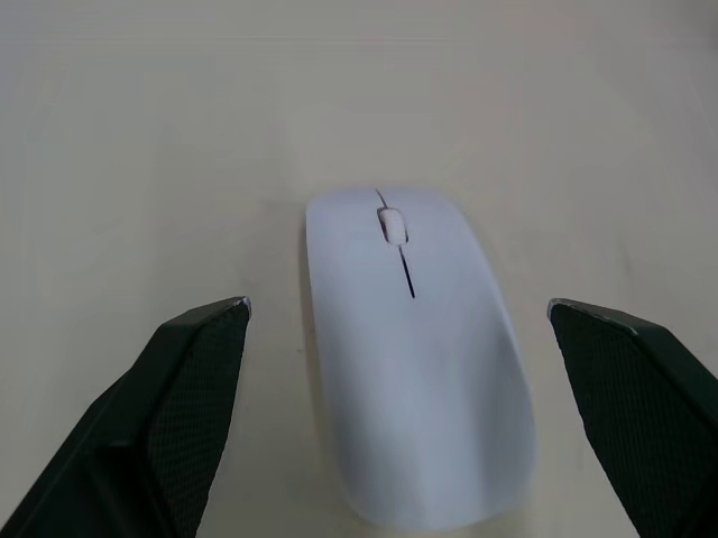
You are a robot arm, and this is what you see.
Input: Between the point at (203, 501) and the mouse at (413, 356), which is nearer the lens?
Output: the point at (203, 501)
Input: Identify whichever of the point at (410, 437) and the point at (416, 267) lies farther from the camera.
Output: the point at (416, 267)
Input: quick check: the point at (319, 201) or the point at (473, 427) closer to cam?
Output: the point at (473, 427)
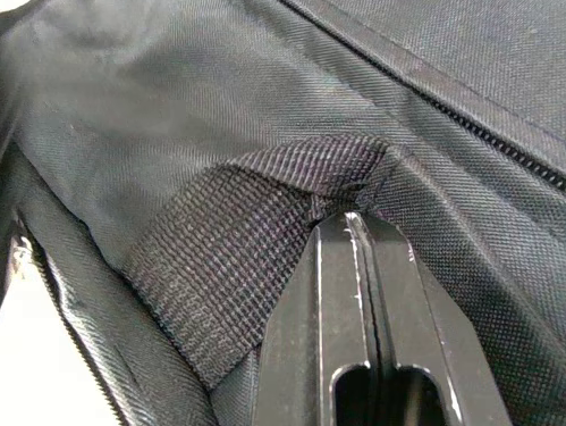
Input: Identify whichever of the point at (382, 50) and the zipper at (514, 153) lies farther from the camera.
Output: the point at (382, 50)
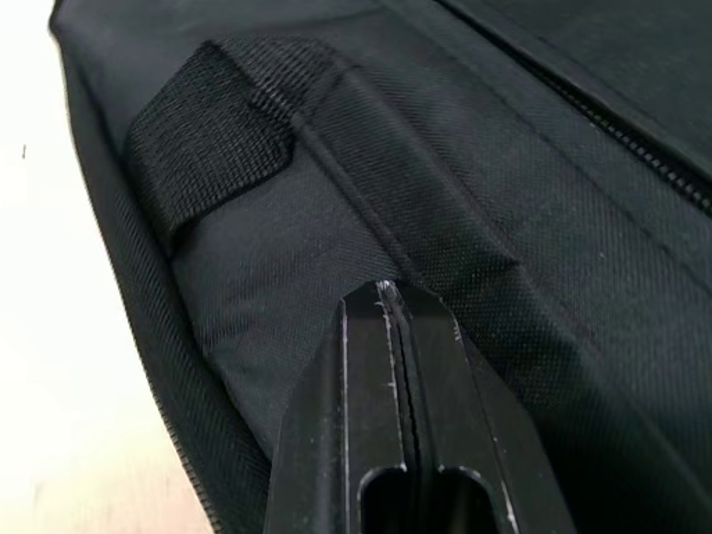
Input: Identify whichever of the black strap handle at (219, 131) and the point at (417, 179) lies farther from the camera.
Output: the black strap handle at (219, 131)
